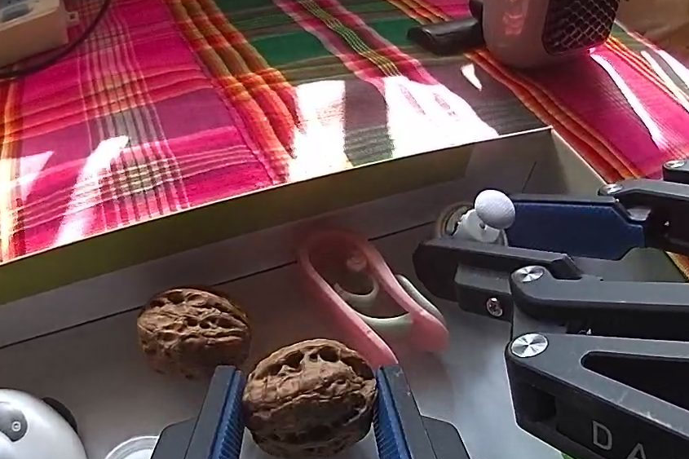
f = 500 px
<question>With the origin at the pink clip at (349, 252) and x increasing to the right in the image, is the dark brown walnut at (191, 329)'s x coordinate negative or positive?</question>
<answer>negative</answer>
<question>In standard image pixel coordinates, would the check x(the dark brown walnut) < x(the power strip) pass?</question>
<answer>no</answer>
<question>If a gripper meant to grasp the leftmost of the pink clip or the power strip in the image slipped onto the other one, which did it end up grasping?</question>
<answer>the pink clip</answer>
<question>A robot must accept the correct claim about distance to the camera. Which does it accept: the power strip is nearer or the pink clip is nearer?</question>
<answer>the pink clip is nearer</answer>
